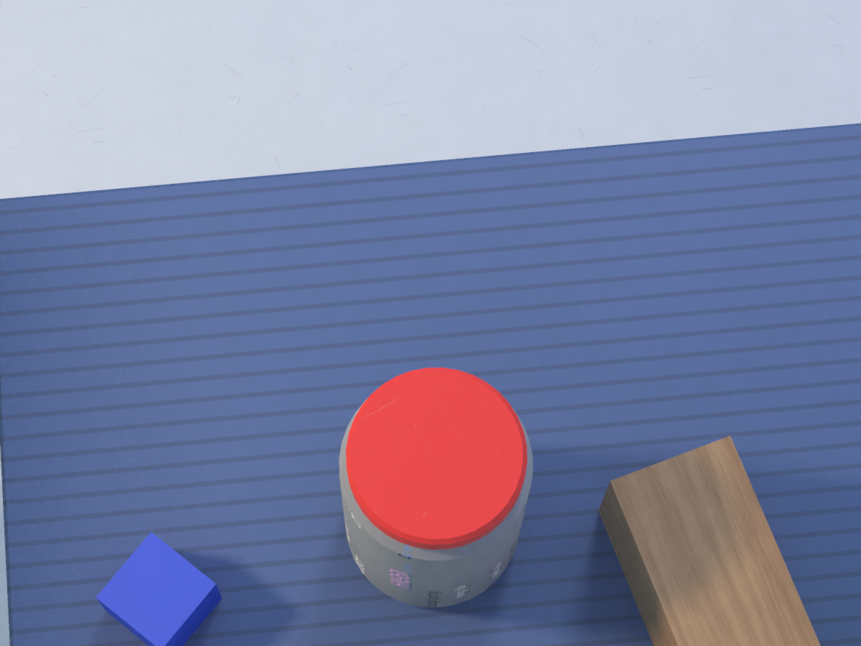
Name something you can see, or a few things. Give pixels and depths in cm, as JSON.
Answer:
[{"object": "jar", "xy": [434, 486], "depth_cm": 98.9}]

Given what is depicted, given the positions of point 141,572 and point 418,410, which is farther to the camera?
point 141,572

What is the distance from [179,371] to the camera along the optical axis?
115.3 cm

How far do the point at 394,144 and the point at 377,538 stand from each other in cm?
89.3

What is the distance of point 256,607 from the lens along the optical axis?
3.677 ft

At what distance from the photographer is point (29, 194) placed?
184.9cm

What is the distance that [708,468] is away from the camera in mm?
1074

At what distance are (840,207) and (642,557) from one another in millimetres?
228

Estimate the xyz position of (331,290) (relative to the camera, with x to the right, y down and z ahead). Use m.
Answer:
(-0.049, -0.016, 1.165)

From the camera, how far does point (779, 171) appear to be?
1185 mm

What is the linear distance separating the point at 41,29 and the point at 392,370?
2.724ft

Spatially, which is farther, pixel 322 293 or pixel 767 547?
pixel 322 293

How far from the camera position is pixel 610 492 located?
1.08 metres

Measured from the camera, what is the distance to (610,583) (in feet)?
3.69

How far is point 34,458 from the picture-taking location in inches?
44.87

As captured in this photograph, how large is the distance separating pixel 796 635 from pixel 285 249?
0.32 metres

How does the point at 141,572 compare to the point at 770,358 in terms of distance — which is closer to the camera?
the point at 141,572

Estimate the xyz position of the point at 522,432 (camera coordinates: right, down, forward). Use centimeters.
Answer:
(3.9, 4.6, 99.7)
